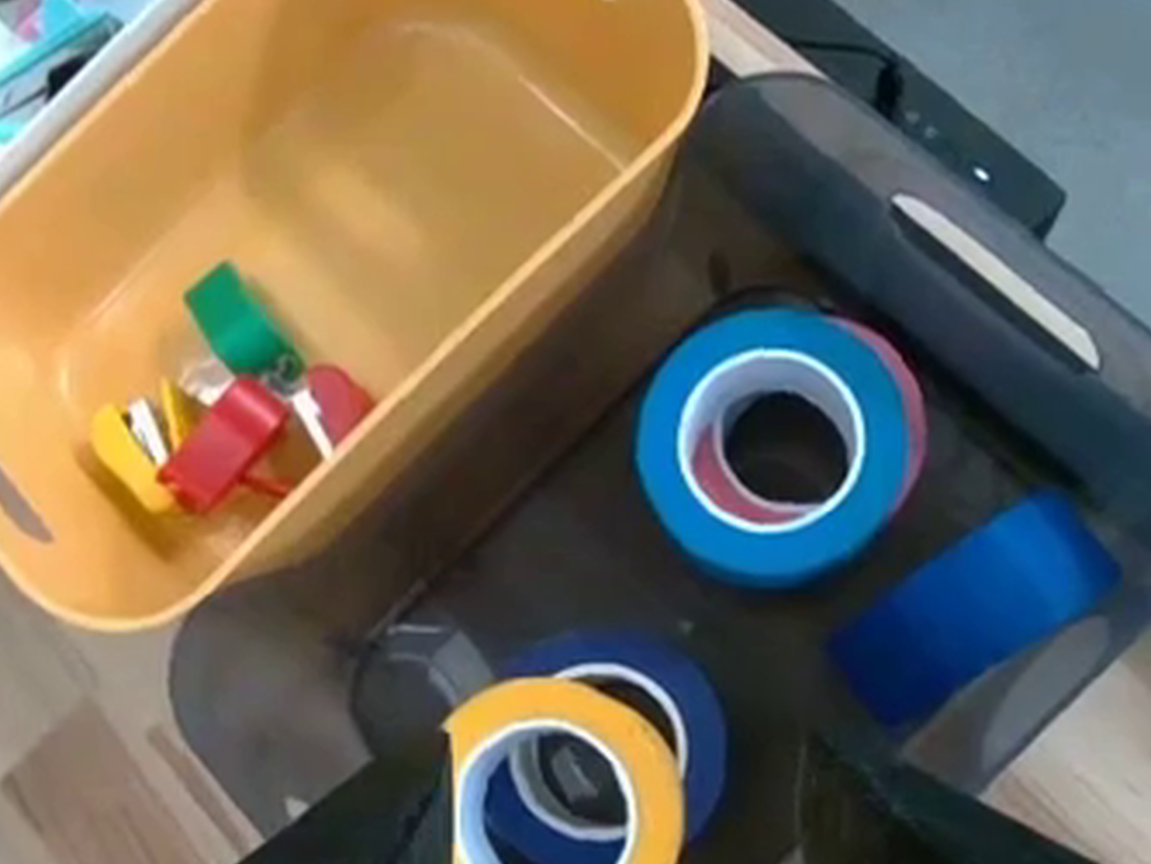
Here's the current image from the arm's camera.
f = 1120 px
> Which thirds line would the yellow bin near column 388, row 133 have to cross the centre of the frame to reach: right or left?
right
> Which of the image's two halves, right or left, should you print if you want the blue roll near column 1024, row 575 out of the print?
left
